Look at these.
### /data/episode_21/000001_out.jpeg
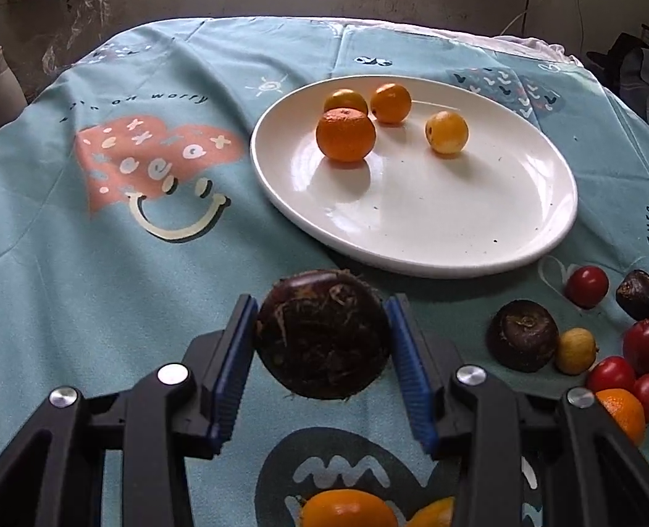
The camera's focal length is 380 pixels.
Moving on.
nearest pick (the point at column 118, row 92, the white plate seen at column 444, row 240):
the white plate seen at column 444, row 240
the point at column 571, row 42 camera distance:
972 millimeters
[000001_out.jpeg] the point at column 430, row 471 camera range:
155 millimeters
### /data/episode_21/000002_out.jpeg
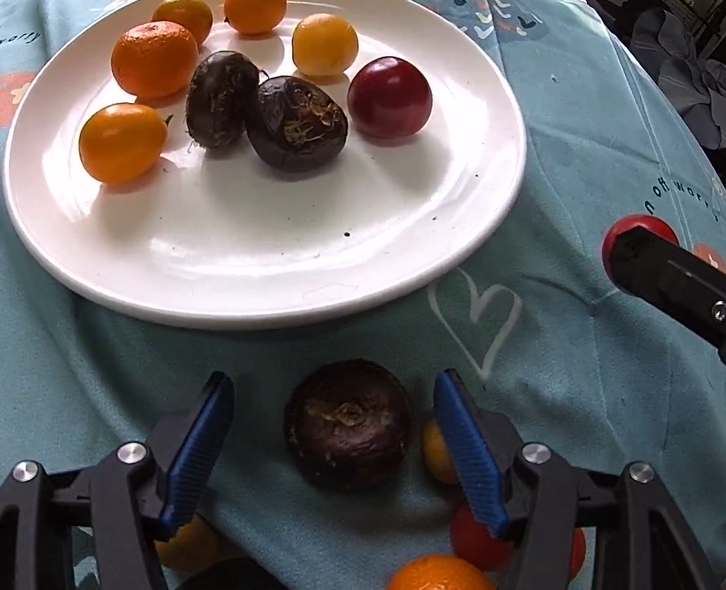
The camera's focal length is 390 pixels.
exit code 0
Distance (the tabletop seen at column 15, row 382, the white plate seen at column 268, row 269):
117 millimeters
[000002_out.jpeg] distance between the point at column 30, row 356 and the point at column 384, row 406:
137 millimeters
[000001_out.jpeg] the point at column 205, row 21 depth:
543 millimeters
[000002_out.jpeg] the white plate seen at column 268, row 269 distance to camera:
139 millimeters
